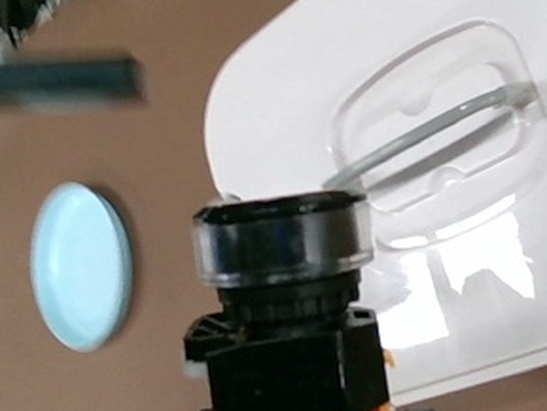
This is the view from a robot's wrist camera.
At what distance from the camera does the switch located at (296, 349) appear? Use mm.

approx. 134 millimeters

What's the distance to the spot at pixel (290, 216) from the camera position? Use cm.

approx. 13.5 centimeters

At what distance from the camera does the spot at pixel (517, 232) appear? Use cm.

approx. 33.1 centimeters

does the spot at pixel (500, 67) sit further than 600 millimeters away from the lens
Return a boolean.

false

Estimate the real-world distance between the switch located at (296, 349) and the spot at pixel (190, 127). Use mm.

approx. 606 millimeters

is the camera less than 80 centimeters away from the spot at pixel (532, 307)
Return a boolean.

true

